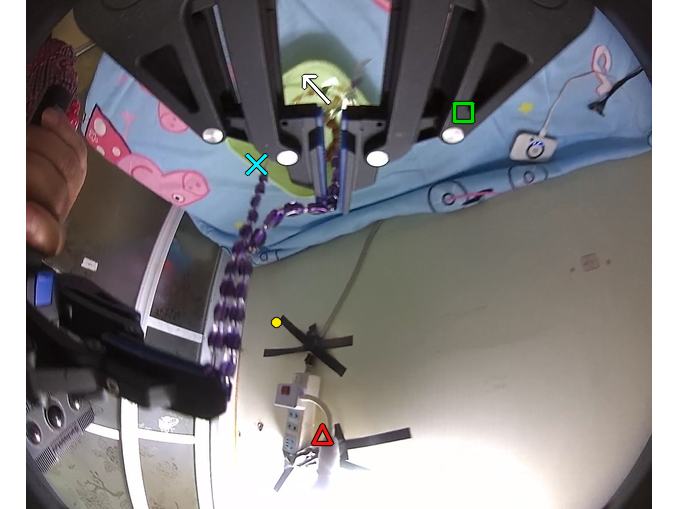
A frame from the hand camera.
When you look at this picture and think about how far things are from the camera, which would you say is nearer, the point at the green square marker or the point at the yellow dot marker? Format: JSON {"answer": "point at the green square marker"}
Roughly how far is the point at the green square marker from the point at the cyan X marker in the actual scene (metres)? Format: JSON {"answer_m": 0.303}
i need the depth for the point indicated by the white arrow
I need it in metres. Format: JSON {"answer_m": 0.228}
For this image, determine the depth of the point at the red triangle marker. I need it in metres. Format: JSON {"answer_m": 0.341}
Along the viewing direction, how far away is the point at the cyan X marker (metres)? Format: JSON {"answer_m": 0.304}
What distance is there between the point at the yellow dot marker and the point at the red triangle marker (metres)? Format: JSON {"answer_m": 0.270}
